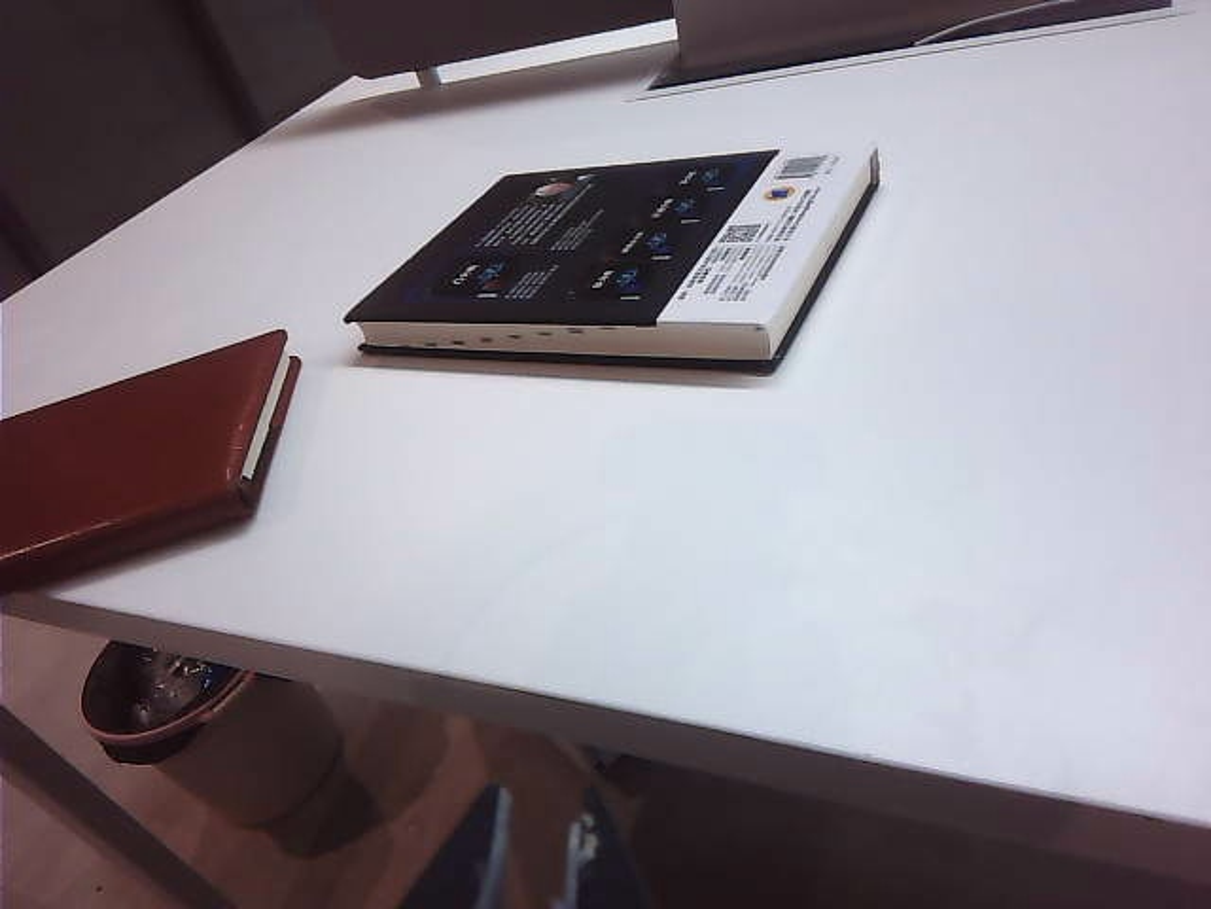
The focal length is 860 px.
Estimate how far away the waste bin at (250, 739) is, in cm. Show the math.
Actual size ≈ 31.9 cm
Edges: (82, 709), (330, 768)
Size in pixels = √((330 − 82)² + (768 − 709)²) = 255 px
Distance = focal length × actual size / size in pixels = 860 × 31.9 / 255 = 107.6 cm
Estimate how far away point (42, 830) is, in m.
1.270
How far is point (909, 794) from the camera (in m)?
0.218
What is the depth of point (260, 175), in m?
0.847
